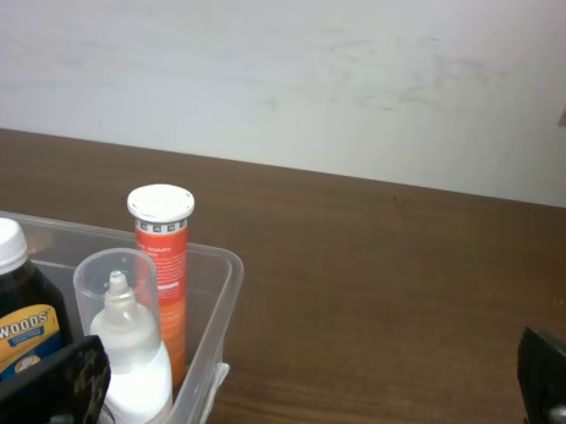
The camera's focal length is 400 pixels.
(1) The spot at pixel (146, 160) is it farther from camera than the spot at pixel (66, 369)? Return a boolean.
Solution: true
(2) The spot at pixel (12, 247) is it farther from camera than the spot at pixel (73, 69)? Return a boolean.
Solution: false
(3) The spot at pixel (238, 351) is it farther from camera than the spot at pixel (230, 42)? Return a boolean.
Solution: false
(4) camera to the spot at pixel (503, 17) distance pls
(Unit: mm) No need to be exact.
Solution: 494 mm
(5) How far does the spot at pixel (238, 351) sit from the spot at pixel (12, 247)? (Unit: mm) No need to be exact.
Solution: 172 mm
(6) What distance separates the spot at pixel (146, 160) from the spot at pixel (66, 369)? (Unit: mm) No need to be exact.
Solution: 562 mm
